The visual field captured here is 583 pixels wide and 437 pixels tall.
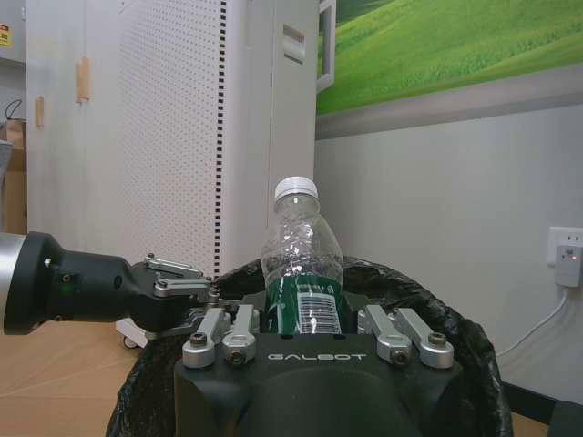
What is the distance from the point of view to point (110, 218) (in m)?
1.251

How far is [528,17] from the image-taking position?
80.0 centimetres

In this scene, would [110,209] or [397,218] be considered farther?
[110,209]

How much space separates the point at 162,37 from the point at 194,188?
0.413 m

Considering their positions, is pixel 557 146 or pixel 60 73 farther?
pixel 60 73

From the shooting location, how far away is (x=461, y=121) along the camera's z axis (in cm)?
90.7

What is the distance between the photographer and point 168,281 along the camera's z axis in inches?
10.74

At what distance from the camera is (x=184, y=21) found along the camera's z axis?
2.672 ft

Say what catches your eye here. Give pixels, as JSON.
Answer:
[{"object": "clear plastic bottle", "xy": [301, 266]}, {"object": "cap", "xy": [298, 190]}]

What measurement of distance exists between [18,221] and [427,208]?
2.443 metres

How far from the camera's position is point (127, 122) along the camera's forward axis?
3.444ft

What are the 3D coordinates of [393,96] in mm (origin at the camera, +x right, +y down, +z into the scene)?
(307, -369, 1038)

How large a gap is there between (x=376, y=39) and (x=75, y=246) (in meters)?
1.449

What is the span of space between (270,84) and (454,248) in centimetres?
61.9

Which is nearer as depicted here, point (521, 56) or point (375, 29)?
point (521, 56)

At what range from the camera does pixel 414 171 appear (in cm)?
99.9

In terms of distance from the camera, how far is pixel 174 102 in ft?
2.796

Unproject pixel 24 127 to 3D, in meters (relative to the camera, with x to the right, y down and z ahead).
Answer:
(-1.695, -0.607, 2.270)
